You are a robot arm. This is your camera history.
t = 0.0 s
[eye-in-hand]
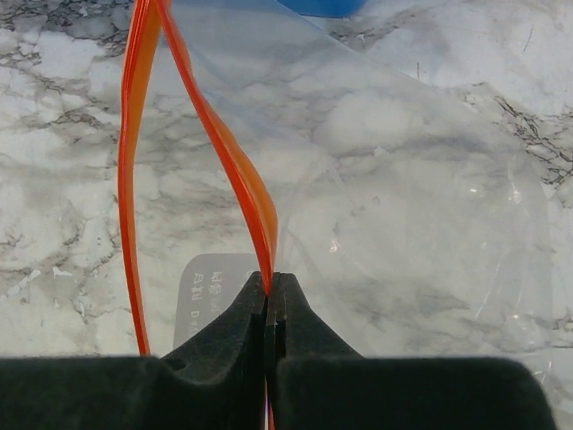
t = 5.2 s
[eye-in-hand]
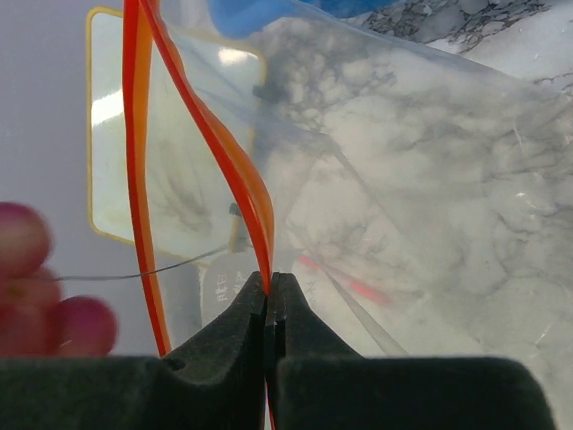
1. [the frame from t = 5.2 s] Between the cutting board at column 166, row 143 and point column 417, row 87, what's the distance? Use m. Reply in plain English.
It's about 0.314m.
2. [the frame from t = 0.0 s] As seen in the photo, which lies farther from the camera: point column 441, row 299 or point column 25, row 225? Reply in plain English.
point column 25, row 225
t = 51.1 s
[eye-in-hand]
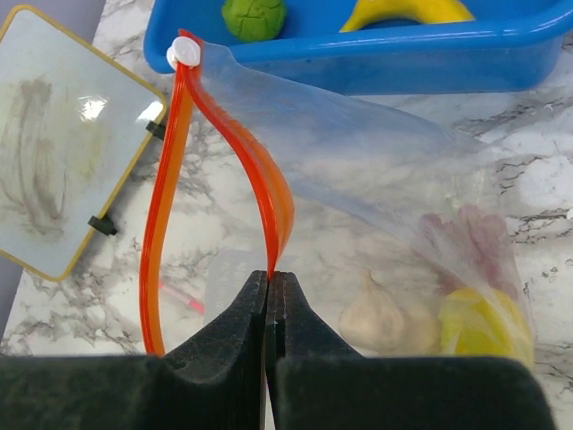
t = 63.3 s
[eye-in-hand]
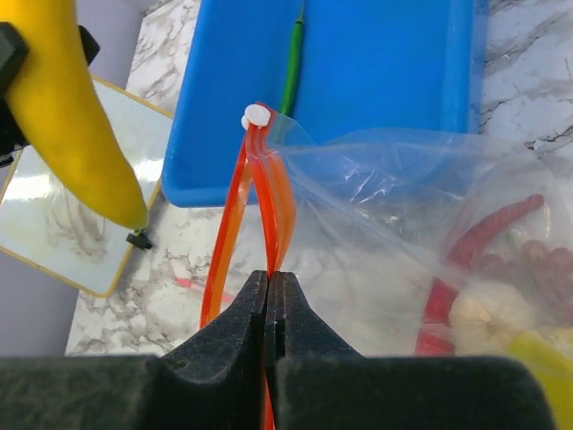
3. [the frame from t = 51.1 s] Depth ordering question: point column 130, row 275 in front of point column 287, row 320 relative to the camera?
no
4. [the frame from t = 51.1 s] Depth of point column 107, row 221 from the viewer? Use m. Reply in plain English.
Estimated at 0.581m.
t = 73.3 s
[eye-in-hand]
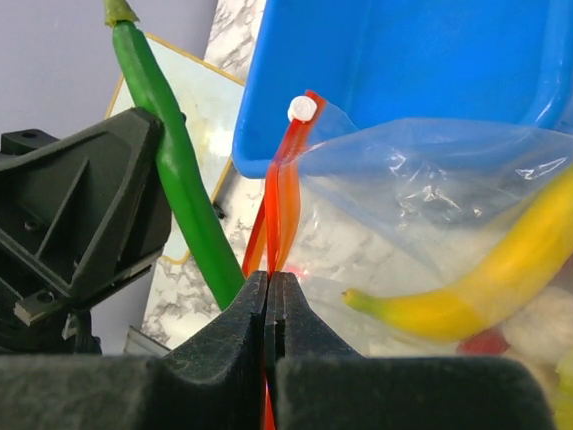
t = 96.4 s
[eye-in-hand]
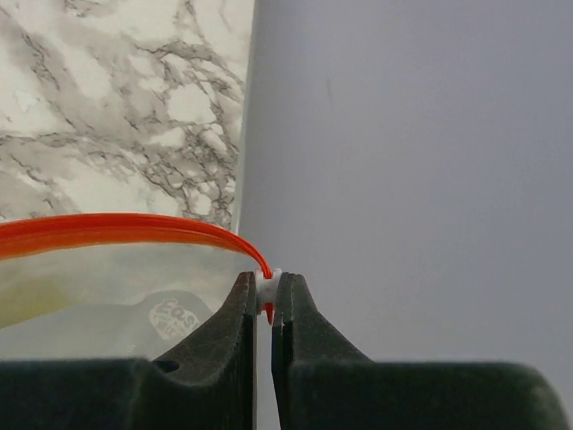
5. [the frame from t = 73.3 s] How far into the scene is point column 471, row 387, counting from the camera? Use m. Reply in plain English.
I'd estimate 0.032m.
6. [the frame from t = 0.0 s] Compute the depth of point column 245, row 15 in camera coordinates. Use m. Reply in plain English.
0.353m.
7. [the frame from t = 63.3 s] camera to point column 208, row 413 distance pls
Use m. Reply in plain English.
0.048m or so.
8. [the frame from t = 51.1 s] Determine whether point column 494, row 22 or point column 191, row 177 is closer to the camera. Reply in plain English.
The closer one is point column 494, row 22.
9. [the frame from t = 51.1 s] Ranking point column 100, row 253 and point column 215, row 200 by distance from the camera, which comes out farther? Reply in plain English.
Farther: point column 100, row 253
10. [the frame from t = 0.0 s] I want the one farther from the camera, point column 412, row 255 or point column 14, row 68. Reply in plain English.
Point column 14, row 68, by depth.
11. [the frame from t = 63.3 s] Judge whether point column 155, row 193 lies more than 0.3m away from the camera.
yes
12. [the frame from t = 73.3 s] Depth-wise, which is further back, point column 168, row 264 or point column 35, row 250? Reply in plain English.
Point column 168, row 264 is further.
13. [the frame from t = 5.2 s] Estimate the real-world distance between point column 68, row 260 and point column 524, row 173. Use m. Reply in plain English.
It comes to 0.630m.
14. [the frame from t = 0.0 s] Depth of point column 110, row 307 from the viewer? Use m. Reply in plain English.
Somewhere near 0.347m.
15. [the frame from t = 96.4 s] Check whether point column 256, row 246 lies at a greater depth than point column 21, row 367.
yes
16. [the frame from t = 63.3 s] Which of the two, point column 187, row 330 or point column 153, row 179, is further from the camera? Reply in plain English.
Point column 153, row 179 is the farther one.
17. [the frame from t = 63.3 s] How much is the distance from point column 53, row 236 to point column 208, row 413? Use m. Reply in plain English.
Around 0.692m.
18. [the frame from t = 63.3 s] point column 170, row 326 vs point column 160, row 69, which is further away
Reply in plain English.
Point column 160, row 69 is more distant.
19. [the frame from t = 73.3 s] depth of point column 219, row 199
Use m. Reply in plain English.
0.688m.
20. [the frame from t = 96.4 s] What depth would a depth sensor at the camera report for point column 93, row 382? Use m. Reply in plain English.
Estimated at 0.033m.
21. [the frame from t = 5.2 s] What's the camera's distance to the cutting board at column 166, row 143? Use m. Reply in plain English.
That's 0.535m.
